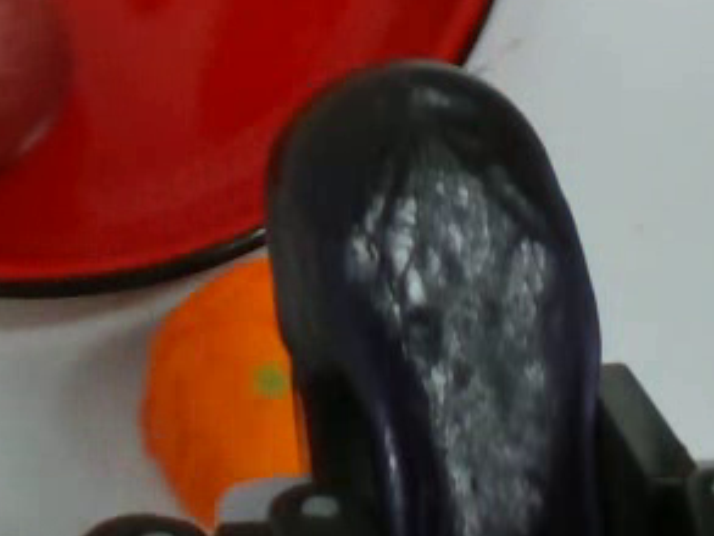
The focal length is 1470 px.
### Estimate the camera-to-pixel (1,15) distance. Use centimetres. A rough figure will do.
33 centimeters

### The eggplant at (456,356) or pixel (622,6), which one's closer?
The eggplant at (456,356)

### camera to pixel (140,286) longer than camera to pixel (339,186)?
Yes

